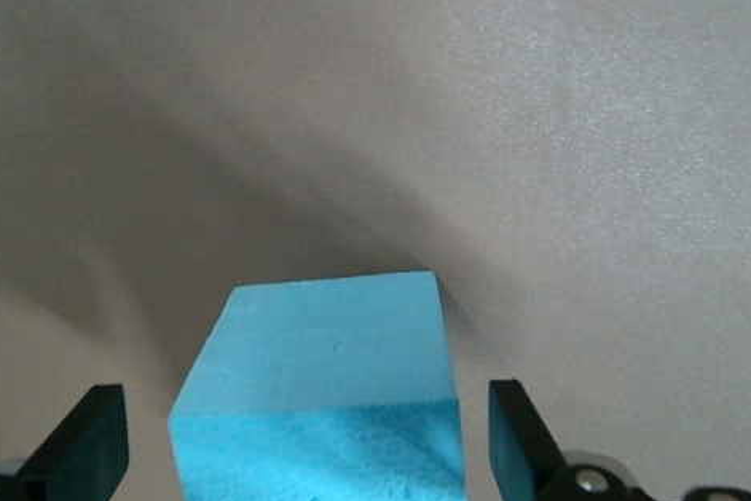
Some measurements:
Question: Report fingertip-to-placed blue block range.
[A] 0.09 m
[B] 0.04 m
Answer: [B]

